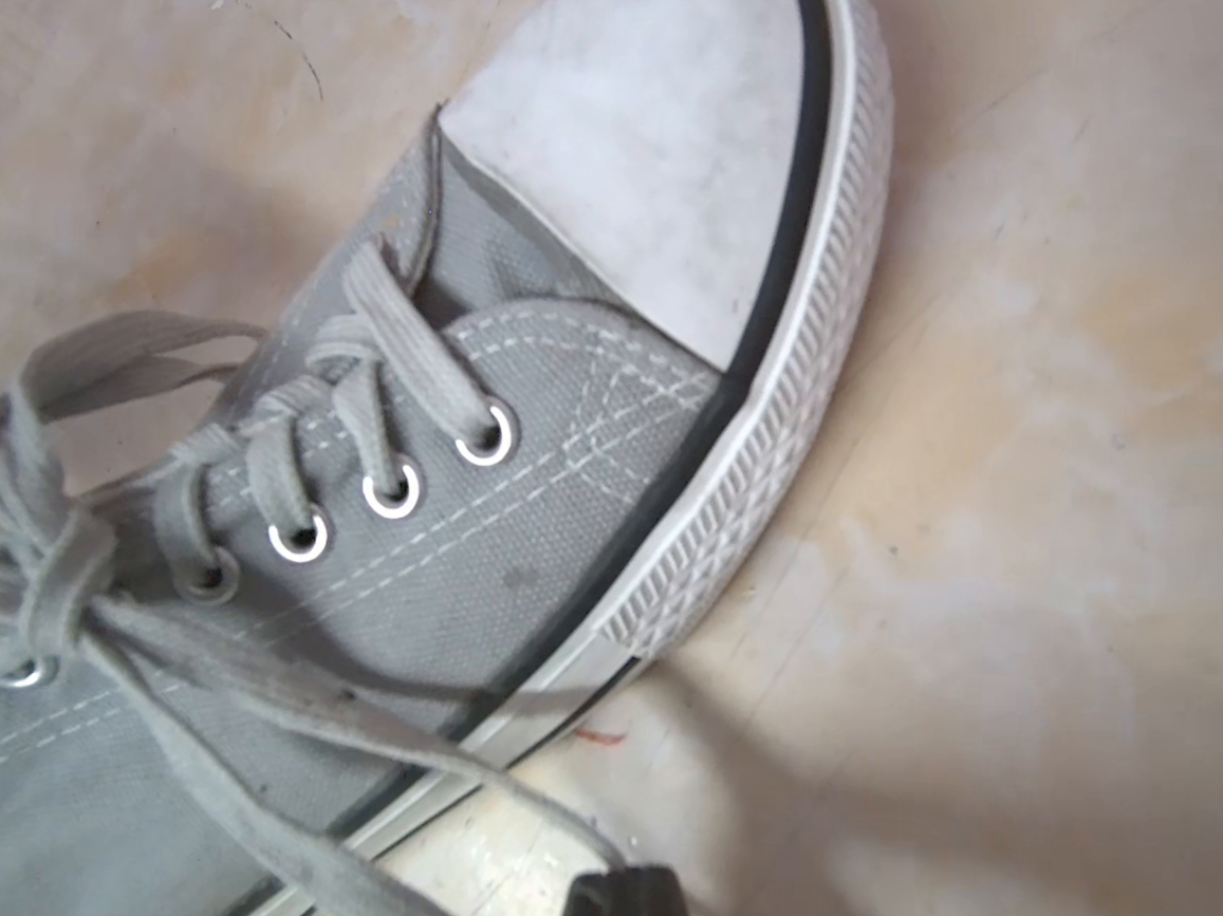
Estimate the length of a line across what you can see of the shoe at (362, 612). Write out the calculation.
True size ≈ 9.6 cm
Endpoints: (2, 396), (561, 731)
Apparent size = sqrt((561 - 2)^2 + (731 - 396)^2) = 652 px
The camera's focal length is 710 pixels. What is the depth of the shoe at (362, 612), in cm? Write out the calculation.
Depth = focal length * true size / apparent size = 710 * 9.6 / 652 = 10.5 cm
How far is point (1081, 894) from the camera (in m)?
0.092
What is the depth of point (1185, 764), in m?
0.089
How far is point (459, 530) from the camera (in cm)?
10.5
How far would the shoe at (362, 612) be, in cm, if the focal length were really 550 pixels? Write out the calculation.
Depth = focal length * true size / apparent size = 550 * 9.6 / 652 = 8.1 cm
